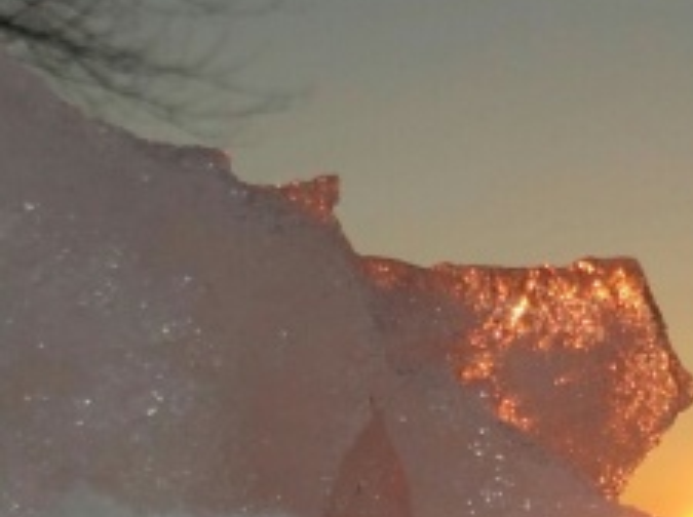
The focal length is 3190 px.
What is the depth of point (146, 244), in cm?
99.4
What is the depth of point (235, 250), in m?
1.008
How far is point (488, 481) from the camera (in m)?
1.030
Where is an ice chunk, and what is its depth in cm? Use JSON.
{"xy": [549, 352], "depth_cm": 111.3}
